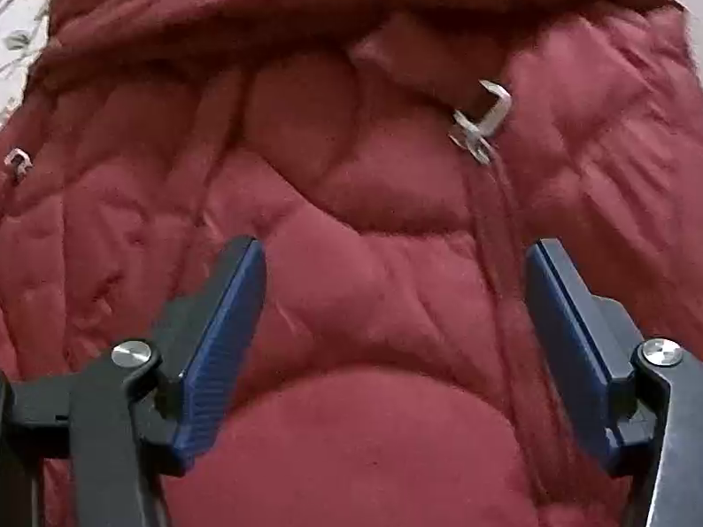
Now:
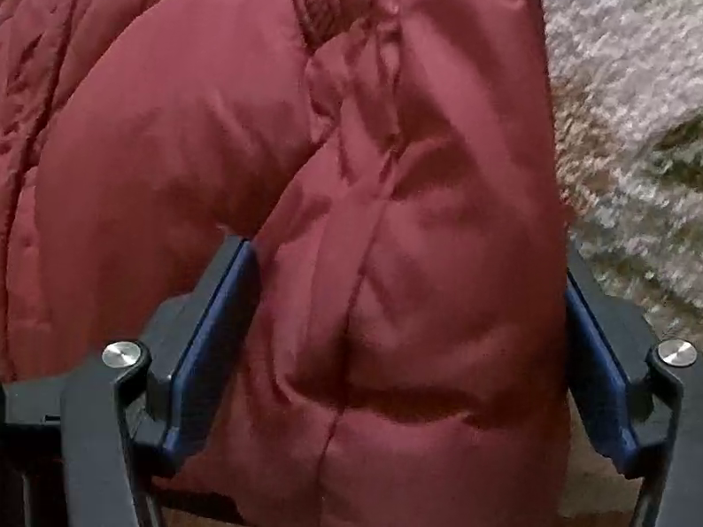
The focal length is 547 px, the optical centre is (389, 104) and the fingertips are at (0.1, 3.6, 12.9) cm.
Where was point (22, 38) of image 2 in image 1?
[93, 262]
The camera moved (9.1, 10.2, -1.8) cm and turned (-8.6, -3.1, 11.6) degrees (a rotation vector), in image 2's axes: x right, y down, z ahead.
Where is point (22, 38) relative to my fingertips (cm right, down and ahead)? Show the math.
In image 1: (93, 262)
Lens distortion: too large to triangulate
Depth by eye ≈ 25.7 cm
Right of the camera ≈ -20.8 cm
Down from the camera ≈ -3.8 cm
Offset = (right, down, depth) − fingertips = (-20.8, -3.8, 25.7) − (0.1, 3.6, 12.9) = (-20.9, -7.4, 12.8) cm
Would the fingertips close on that exact spot? no
